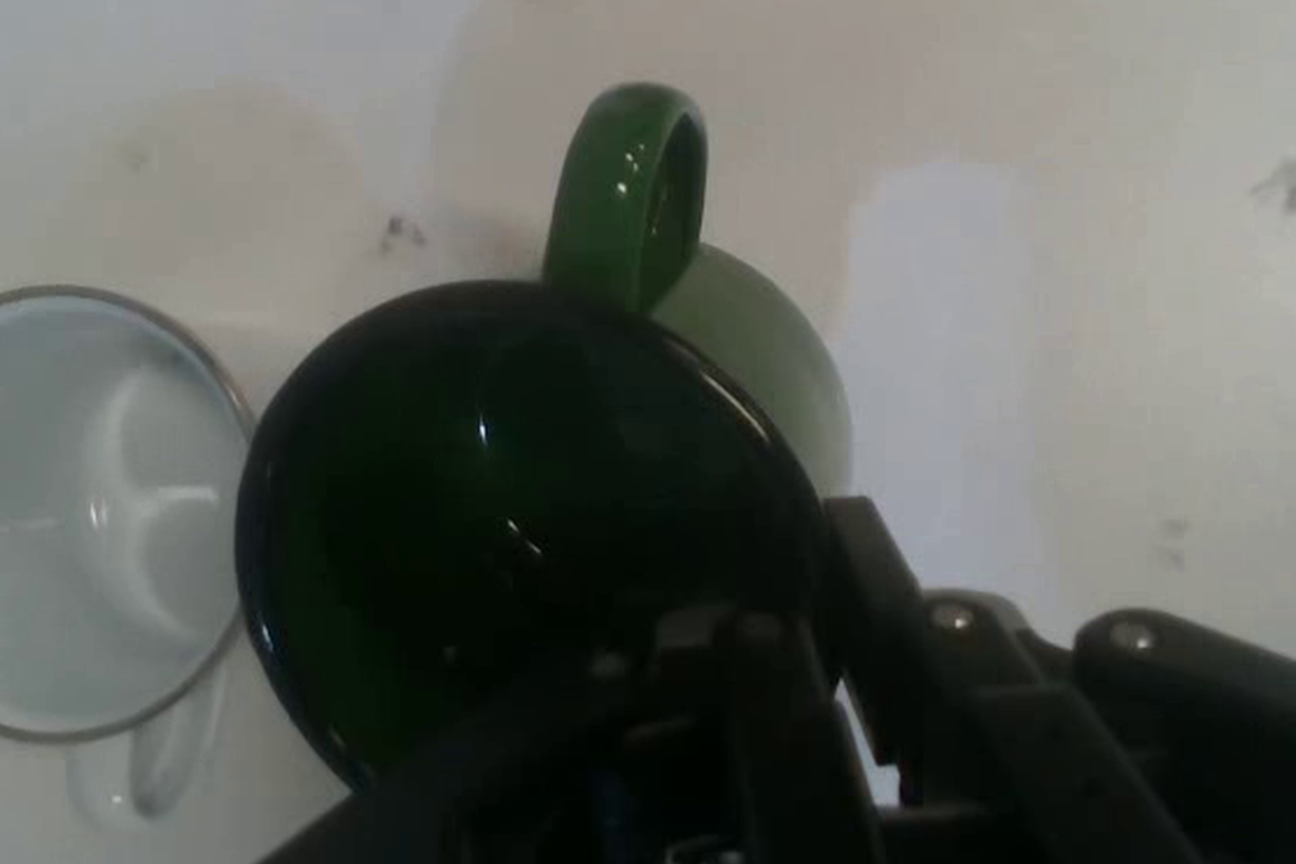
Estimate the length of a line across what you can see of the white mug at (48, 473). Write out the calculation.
Actual size ≈ 8.6 cm
Endpoints: (29, 740), (63, 287)
Size in the image = √((63 - 29)² + (740 - 287)²) = 454 px
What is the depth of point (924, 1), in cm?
31.4
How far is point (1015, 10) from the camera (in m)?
0.310
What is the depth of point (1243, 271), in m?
0.300
